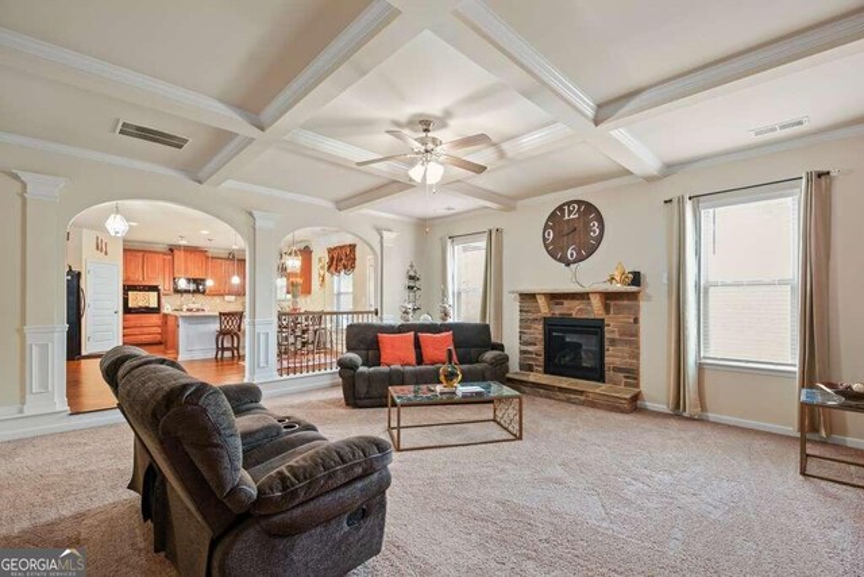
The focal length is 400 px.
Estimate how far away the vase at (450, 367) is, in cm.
388.3
